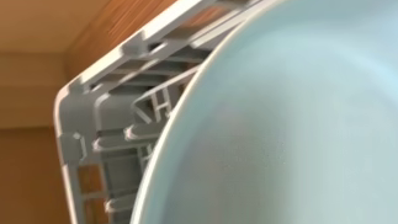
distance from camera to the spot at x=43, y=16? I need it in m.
0.457 meters

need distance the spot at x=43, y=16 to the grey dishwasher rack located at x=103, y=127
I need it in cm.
16.8 centimeters

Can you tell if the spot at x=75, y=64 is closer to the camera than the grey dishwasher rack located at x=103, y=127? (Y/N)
N

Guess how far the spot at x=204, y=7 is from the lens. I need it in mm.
241 millimeters

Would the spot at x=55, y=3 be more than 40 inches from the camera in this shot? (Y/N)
N

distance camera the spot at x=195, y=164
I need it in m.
0.125 meters

